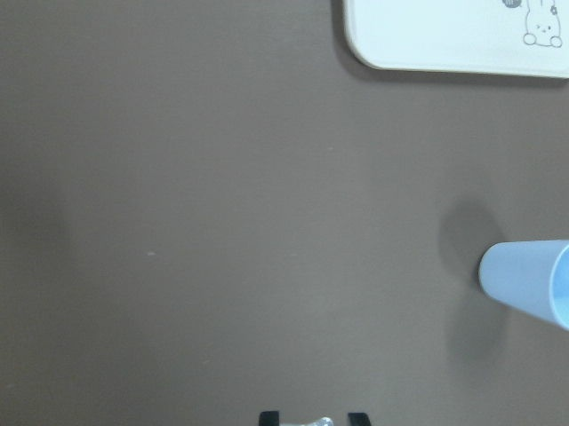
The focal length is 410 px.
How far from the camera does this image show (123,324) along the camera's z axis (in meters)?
0.289

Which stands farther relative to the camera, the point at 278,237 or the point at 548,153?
the point at 548,153

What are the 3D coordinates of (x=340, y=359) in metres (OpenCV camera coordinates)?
(0.047, 0.123, 0.353)

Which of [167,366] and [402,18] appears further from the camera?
[402,18]

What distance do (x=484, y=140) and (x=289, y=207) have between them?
217mm

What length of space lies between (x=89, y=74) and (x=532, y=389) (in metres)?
0.513

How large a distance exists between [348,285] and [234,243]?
107 mm

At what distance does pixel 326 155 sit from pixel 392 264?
0.115 meters

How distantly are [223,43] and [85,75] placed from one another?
10.0cm

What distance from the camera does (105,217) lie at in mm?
282

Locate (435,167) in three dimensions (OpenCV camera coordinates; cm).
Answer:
(14.0, -4.5, 38.6)

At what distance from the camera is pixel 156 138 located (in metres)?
0.293

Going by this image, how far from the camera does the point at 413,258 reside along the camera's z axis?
37.9 centimetres

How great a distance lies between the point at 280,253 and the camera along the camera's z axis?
0.330 m

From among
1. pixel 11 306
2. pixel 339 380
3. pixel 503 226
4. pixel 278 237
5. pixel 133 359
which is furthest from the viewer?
pixel 503 226

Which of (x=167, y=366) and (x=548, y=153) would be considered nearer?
(x=167, y=366)

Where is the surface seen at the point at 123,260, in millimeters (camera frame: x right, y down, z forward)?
(-112, 31, 287)

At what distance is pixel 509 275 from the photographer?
0.369 m

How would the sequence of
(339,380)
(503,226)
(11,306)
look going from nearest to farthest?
1. (11,306)
2. (339,380)
3. (503,226)

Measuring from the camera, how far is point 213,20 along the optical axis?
12.06 inches

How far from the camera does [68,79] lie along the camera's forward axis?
272 mm

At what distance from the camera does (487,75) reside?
0.407m

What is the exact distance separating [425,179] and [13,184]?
325mm
